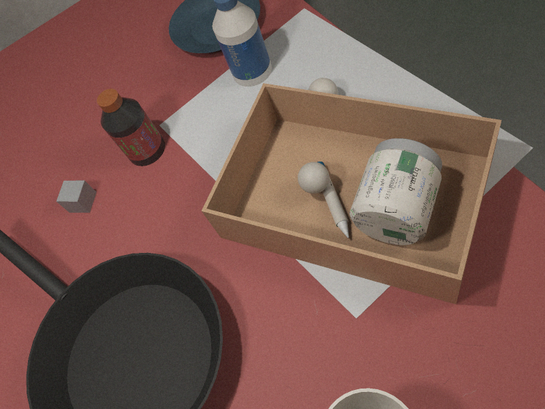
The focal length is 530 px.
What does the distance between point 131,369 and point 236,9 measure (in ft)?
1.580

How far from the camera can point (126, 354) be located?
64.2 centimetres

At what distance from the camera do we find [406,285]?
593mm

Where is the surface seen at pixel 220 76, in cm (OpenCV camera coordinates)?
(-8.2, -20.2, 83.6)

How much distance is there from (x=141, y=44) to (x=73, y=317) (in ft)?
1.611

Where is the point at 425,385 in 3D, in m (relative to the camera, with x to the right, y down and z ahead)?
(0.160, 0.189, 0.553)

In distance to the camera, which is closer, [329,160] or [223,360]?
[223,360]

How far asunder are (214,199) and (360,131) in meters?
0.220

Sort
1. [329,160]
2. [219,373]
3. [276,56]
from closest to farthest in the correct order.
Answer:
[219,373] < [329,160] < [276,56]

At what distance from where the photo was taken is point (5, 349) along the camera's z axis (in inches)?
27.11

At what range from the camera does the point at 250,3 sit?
0.883 meters

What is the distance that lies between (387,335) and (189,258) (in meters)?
0.269

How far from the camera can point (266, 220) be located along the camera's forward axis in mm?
688

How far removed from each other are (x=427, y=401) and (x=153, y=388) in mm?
306

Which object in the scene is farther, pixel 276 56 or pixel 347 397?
pixel 276 56

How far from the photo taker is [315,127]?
742mm

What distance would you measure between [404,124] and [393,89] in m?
0.104

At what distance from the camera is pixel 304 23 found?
0.851 m

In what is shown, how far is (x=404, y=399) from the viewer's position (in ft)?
1.809

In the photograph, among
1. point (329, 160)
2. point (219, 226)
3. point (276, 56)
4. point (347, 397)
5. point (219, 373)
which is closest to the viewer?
point (347, 397)

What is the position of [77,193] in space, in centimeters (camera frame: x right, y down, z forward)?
(-27.4, -1.5, 74.3)

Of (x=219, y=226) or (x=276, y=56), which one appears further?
(x=276, y=56)

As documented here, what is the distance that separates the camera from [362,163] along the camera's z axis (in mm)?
696
